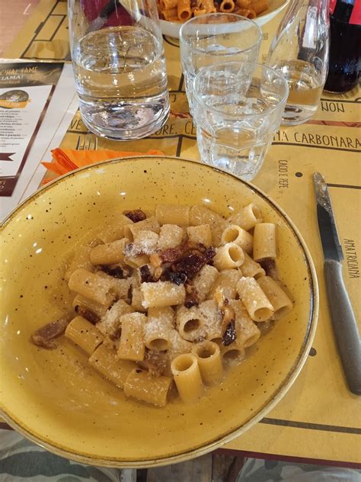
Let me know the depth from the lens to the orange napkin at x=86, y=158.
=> I'd estimate 59.7 centimetres.
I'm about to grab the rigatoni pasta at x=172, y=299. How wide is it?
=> Probably around 19.0 centimetres.
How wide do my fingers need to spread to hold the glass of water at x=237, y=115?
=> I'd say 7.7 centimetres.
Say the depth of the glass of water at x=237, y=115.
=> The glass of water at x=237, y=115 sits about 56.1 centimetres away.
